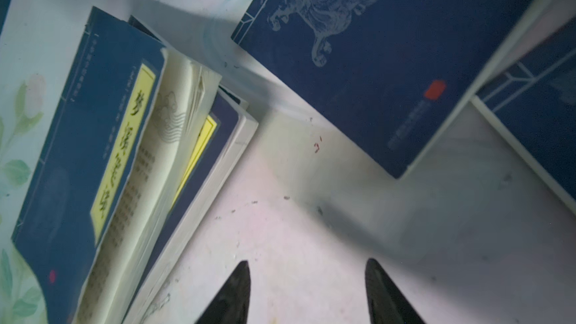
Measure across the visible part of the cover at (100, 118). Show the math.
Real size ≈ 18.5 cm
Endpoints: (41, 287), (132, 27)
Apparent size = √((132 - 41)² + (287 - 27)²) = 275 px
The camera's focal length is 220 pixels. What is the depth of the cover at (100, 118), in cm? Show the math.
Distance from the camera = focal length × real size / apparent size = 220 × 18.5 / 275 = 14.8 cm
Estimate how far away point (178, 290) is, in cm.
16.0
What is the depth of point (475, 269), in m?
0.104
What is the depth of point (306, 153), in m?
0.134
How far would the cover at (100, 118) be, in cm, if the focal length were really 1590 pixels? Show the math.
Distance from the camera = focal length × real size / apparent size = 1590 × 18.5 / 275 = 107.0 cm
